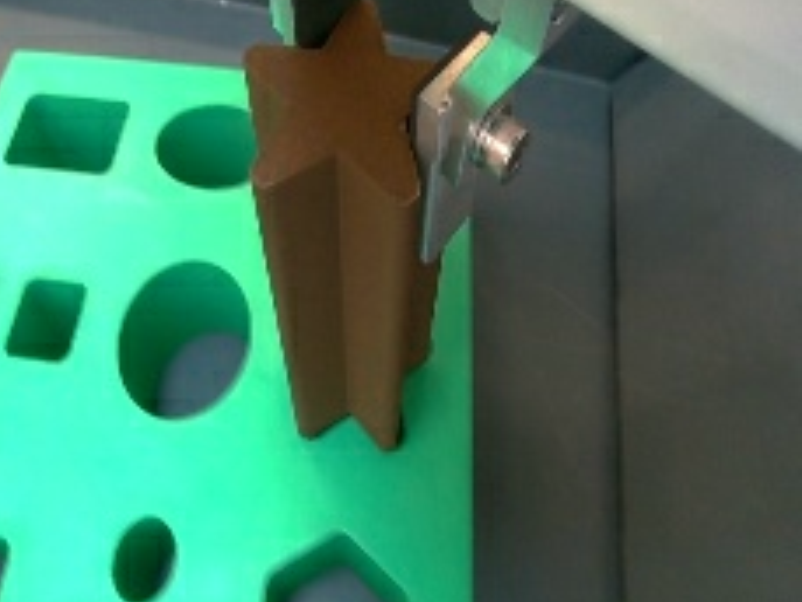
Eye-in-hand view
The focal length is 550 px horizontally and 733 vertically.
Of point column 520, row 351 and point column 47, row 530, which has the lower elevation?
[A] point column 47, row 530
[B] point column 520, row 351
[B] point column 520, row 351
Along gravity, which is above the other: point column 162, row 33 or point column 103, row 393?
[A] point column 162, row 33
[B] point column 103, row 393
[B] point column 103, row 393
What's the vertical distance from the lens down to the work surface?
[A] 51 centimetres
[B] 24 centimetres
[B] 24 centimetres
